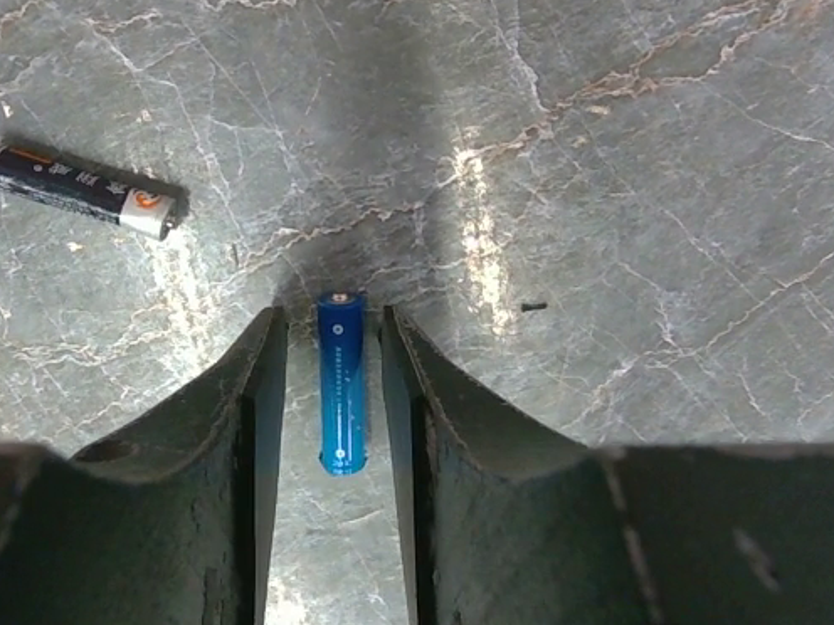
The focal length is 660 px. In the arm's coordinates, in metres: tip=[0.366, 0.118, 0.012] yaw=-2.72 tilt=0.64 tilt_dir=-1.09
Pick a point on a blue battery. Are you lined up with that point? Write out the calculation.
Blue battery: at (342, 383)
Spot straight below the gripper: (331, 323)
Gap right in the picture: about 0.002 m
Gap up in the picture: about -0.013 m
Picture right, in the arm's axes = (cos(yaw), sin(yaw)) = (cos(-2.72), sin(-2.72)) = (-0.912, -0.409)
Picture up, in the arm's axes = (-sin(yaw), cos(yaw)) = (0.409, -0.912)
Move = gap right * picture right + gap up * picture up = 0.002 * (-0.912, -0.409) + (-0.013) * (0.409, -0.912) = (-0.007, 0.011) m
New position = tip + move = (0.366, 0.118) + (-0.007, 0.011) = (0.359, 0.129) m
Length of the move = sqrt((-0.007)^2 + 0.011^2) = 0.013 m
Lined up (within 0.02 m)? 0.013 < 0.02, so yes
